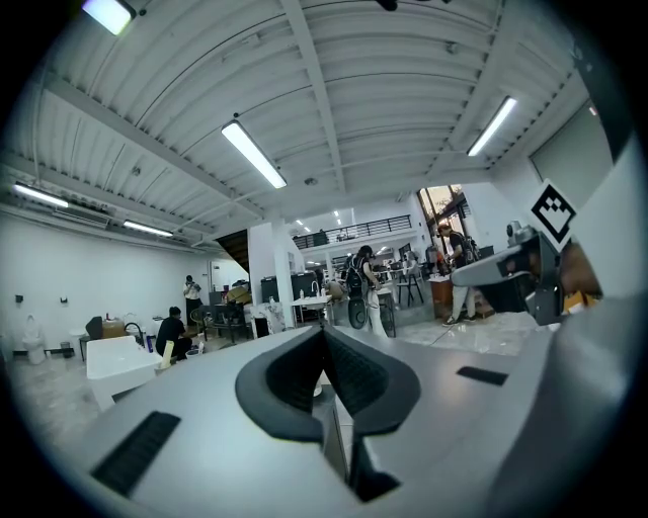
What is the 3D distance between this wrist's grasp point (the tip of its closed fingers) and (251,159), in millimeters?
1915

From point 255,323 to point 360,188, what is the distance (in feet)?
10.719

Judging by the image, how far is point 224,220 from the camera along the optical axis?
3.286m

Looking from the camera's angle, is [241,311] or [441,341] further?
[241,311]

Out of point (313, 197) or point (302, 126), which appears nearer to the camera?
point (302, 126)

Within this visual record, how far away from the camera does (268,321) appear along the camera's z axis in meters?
2.446

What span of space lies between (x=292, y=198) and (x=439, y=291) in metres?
3.316

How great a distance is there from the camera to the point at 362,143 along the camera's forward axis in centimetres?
179.3

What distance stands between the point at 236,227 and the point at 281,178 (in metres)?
2.118

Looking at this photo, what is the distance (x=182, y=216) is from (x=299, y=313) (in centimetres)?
332.1

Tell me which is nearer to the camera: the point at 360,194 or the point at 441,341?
the point at 441,341

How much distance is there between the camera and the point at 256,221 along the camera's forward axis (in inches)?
129.49

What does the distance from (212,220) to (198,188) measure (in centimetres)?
130.9

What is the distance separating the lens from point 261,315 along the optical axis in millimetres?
2497

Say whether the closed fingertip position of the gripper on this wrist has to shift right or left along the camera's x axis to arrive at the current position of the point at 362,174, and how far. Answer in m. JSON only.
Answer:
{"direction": "right", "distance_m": 0.742}

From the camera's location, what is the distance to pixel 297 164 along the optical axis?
2.072m

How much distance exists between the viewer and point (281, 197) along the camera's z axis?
2.930m

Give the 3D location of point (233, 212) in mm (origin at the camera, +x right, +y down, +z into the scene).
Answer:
(-1978, -951, 3087)

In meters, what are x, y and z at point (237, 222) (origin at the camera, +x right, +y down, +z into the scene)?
(-2.008, -0.794, 3.336)

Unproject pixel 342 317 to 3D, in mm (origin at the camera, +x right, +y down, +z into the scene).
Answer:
(411, 1215, 2851)

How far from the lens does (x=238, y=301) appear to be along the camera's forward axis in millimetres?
3085

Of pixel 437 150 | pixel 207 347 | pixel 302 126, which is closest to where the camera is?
pixel 302 126

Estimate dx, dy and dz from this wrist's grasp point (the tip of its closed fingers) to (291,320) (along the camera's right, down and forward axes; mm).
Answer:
(-608, 1223, 2719)

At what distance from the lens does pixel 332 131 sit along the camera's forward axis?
1395mm

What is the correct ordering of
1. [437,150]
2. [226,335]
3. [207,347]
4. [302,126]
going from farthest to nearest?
[226,335]
[207,347]
[437,150]
[302,126]

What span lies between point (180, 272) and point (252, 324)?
9.748 ft

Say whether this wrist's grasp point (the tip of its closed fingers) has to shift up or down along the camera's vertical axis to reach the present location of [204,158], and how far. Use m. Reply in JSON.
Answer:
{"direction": "up", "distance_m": 1.325}
